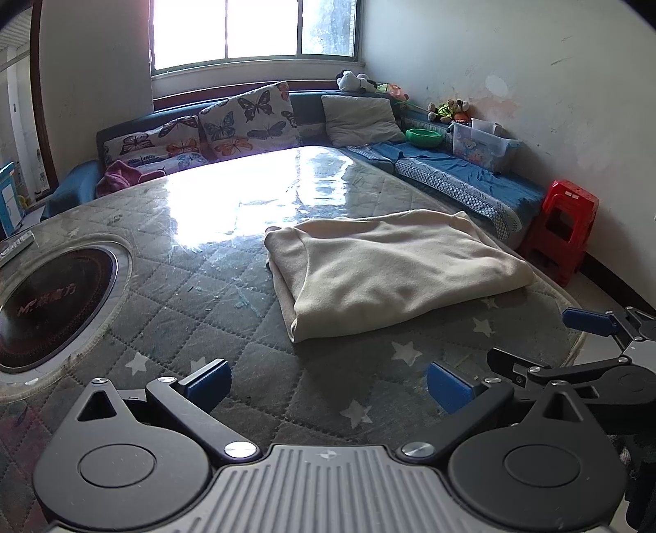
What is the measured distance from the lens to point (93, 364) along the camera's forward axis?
208 millimetres

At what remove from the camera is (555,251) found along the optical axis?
1383 mm

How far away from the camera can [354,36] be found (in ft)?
7.835

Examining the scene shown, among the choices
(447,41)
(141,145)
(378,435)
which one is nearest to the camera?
(378,435)

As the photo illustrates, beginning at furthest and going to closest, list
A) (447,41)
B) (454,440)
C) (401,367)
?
1. (447,41)
2. (401,367)
3. (454,440)

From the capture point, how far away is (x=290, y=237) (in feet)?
1.012

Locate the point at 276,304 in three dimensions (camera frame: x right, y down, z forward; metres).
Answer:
(-0.048, 0.015, 0.279)

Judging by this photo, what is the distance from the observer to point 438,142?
6.266 ft

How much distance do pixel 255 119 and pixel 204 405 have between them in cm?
197.8

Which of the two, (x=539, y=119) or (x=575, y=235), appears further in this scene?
(x=539, y=119)

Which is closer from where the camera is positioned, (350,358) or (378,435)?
(378,435)

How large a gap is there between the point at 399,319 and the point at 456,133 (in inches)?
80.29

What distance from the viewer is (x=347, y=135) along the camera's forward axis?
6.470 ft

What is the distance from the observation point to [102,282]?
302mm

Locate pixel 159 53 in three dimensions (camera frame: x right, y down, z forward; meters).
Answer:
(-1.444, -1.998, 1.701)

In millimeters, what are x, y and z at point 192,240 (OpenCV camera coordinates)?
(-175, -61, 360)

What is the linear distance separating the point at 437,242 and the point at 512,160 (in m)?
1.934

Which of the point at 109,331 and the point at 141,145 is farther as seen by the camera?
the point at 141,145

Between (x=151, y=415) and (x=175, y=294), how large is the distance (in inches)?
8.84

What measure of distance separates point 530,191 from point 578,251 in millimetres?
466

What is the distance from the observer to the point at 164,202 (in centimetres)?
46.2

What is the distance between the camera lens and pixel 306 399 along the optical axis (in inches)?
8.09

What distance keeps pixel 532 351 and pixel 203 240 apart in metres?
0.390
